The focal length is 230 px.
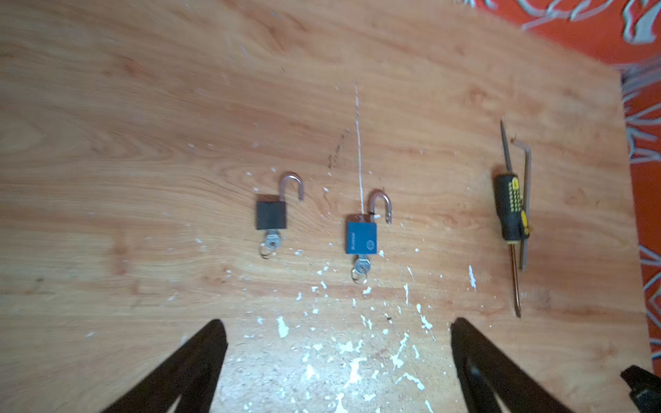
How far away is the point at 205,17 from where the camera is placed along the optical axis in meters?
0.270

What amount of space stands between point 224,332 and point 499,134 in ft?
1.433

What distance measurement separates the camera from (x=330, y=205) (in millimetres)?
280

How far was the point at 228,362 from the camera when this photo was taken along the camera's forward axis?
9.03 inches

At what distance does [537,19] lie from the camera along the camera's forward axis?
42.5cm

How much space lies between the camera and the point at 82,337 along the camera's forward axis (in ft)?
0.667

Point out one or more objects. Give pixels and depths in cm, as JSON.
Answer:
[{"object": "table", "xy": [107, 107], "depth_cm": 23.2}, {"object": "blue padlock", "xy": [360, 234], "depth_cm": 27.2}]

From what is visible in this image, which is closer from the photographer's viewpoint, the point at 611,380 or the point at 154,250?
the point at 154,250

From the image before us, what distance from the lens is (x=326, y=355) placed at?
25.5 centimetres

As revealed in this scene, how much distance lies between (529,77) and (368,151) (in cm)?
34.7

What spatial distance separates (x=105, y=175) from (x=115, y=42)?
0.133 m

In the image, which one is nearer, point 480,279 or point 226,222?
point 226,222

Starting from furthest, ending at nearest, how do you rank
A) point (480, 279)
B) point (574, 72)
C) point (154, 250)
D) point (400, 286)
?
point (574, 72) → point (480, 279) → point (400, 286) → point (154, 250)

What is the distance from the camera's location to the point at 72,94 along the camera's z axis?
0.225 meters

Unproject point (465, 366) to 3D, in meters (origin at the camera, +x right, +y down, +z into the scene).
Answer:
(0.047, 0.057, 0.084)

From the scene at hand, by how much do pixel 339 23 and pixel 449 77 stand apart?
181 millimetres

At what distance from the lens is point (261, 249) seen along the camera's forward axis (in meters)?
0.252

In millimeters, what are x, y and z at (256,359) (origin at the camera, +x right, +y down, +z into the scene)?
(-81, 153, 236)
